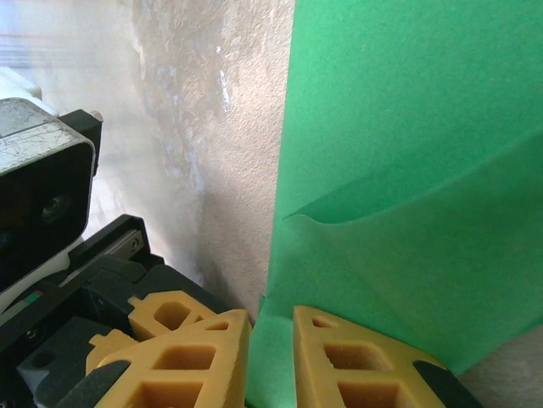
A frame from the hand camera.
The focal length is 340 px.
**How much distance separates the camera from the surface at (268, 65)?**
Around 86 millimeters

**How much distance separates the camera from the surface at (235, 225)?**
Around 120 millimeters

**How much distance separates the camera from the surface at (271, 130)?**
Around 91 millimeters

**How much distance separates the camera from the surface at (221, 26)?**
Around 97 millimeters

**How much distance separates the camera from the surface at (72, 164)?**
Around 92 millimeters

